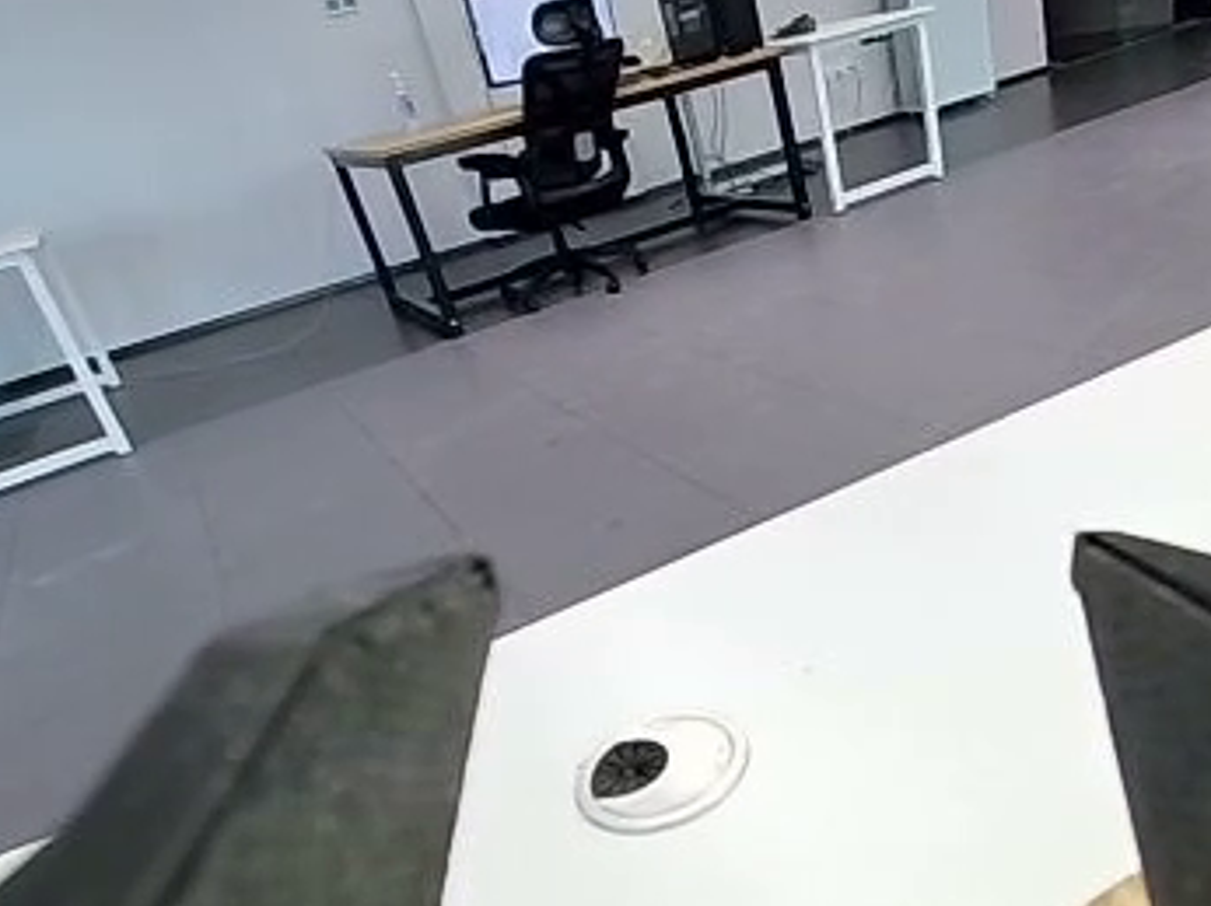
Would a 9 cm slot accommodate the round grommet widthwise? Format: JSON
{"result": true}

Along the viewing direction, how far away is the round grommet, in centimetres? Format: JSON
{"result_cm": 37}

